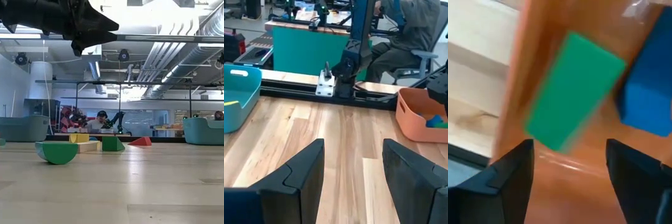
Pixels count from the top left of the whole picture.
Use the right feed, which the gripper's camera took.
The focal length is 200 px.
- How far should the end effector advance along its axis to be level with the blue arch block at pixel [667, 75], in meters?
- 0.016 meters
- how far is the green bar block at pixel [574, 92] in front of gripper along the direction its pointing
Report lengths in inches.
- 0.4 inches
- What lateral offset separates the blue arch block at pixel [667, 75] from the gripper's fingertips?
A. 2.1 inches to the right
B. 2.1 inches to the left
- A.
